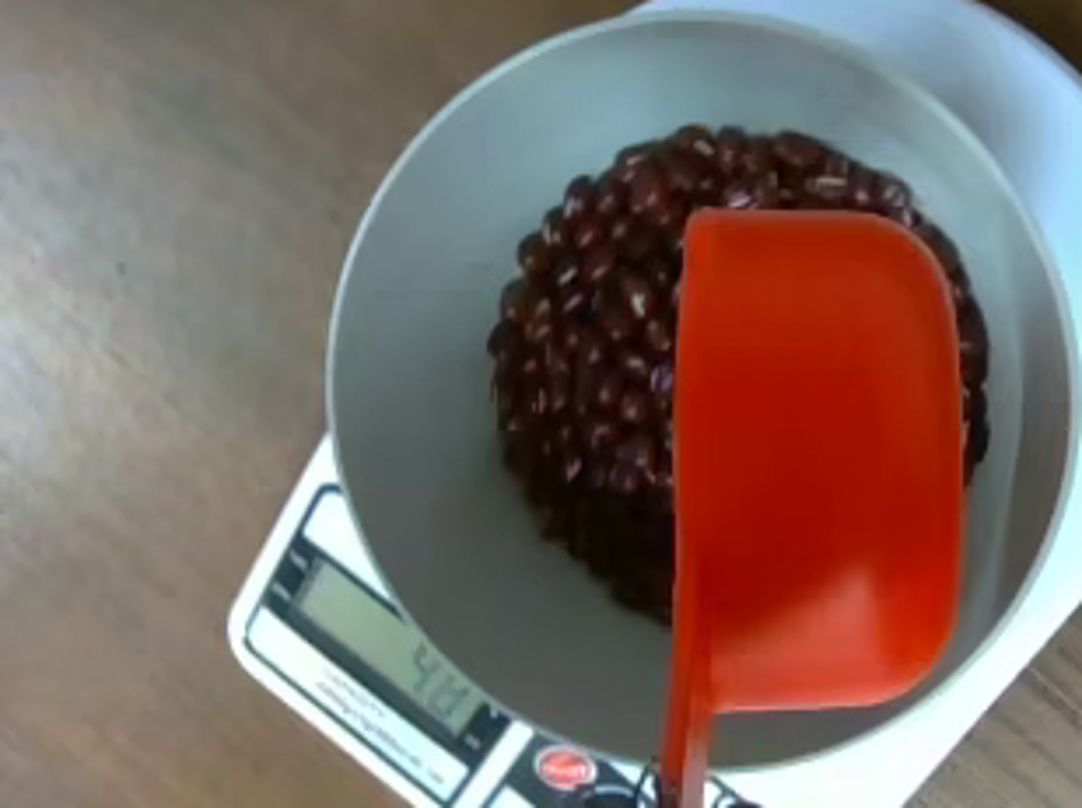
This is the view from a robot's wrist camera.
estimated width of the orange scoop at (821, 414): 29mm
